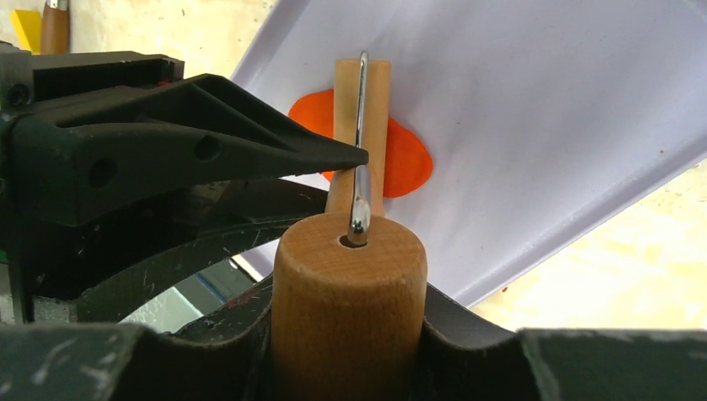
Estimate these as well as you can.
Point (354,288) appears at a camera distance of 68 millimeters.
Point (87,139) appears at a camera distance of 79 millimeters.
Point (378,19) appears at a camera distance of 249 millimeters.
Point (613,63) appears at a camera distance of 191 millimeters.
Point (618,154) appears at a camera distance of 202 millimeters.
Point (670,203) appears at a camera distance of 197 millimeters.
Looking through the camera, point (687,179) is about 191 millimeters away.
